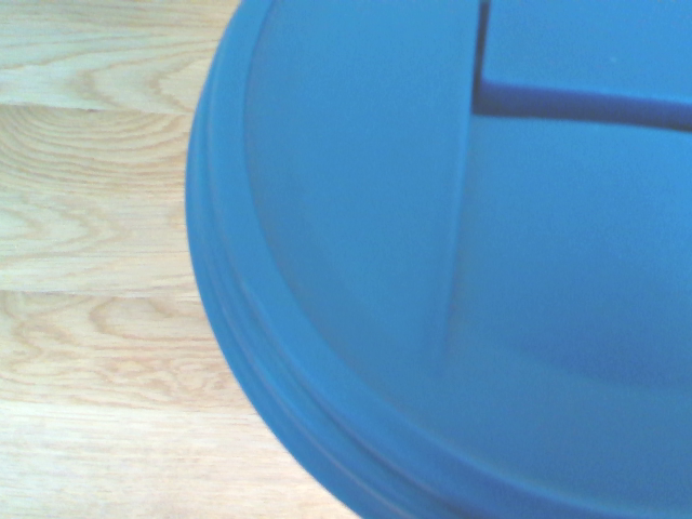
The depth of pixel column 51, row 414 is 296 millimeters.
